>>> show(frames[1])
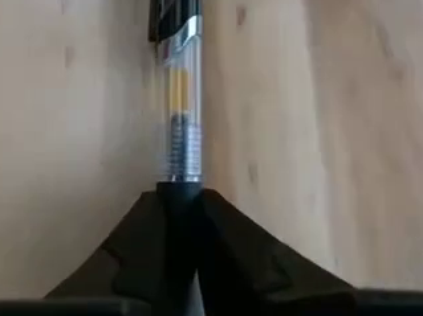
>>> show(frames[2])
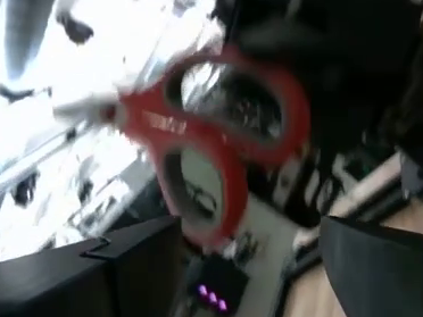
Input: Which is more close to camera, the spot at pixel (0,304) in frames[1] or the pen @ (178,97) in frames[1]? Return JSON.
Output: {"value": "spot at pixel (0,304) in frames[1]"}
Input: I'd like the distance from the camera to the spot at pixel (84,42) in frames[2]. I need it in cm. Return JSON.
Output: {"value_cm": 390.1}
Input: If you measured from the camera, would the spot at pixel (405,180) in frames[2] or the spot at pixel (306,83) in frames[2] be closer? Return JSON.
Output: {"value": "spot at pixel (306,83) in frames[2]"}
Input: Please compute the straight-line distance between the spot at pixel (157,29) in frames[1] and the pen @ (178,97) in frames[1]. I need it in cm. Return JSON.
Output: {"value_cm": 1.9}
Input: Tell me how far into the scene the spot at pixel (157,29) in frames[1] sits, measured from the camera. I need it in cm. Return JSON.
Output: {"value_cm": 10.7}
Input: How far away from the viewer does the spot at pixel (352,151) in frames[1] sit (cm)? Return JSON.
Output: {"value_cm": 12.6}
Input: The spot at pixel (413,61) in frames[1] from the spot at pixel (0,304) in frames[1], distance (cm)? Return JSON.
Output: {"value_cm": 13.0}
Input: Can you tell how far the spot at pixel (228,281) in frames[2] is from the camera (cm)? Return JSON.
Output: {"value_cm": 355.1}
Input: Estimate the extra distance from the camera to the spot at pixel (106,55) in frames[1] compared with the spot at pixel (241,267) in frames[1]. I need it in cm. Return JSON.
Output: {"value_cm": 4.2}
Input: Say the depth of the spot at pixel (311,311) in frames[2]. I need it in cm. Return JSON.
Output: {"value_cm": 58.9}
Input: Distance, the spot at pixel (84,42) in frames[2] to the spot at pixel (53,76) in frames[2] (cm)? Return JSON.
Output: {"value_cm": 48.5}
